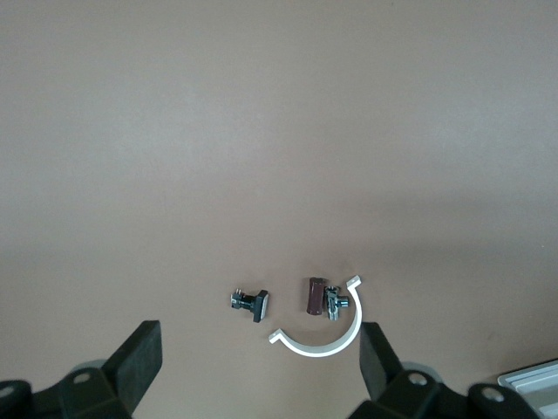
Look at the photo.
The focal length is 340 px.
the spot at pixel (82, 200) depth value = 0.61 m
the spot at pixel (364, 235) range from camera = 0.60 m
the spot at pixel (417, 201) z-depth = 0.59 m
